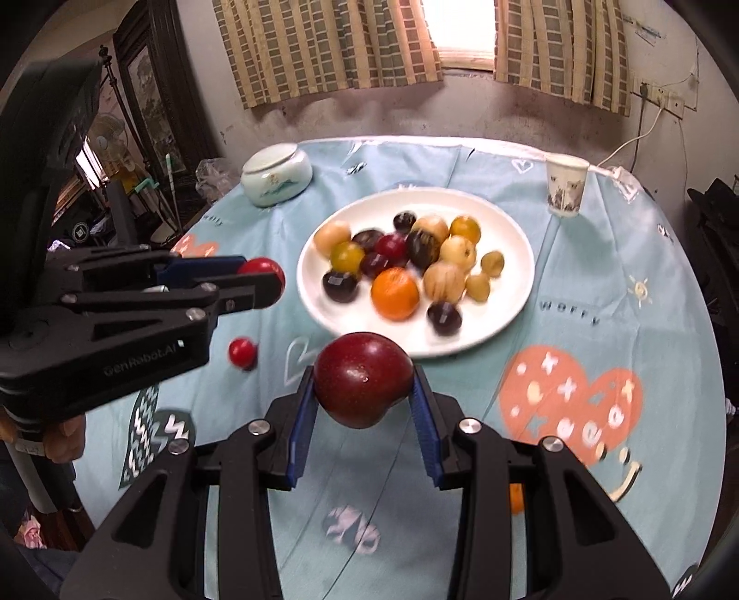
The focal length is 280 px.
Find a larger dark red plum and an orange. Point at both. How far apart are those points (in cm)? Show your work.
Larger dark red plum: pixel (363, 374), depth ≈ 10.2 cm
Orange: pixel (396, 297), depth ≈ 24.8 cm
Gap across the image ≈ 4.1 cm
Depth gap = 24.8 - 10.2 = 14.6 cm
Total distance = √(gap across the image² + depth gap²) = √(4.1² + 14.6²) = 15.2 cm
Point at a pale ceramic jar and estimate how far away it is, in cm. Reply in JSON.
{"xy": [278, 171], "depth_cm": 43.1}
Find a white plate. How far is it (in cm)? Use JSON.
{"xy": [375, 211], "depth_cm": 37.2}
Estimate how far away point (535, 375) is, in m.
0.21
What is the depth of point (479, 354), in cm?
23.7
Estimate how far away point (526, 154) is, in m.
0.44
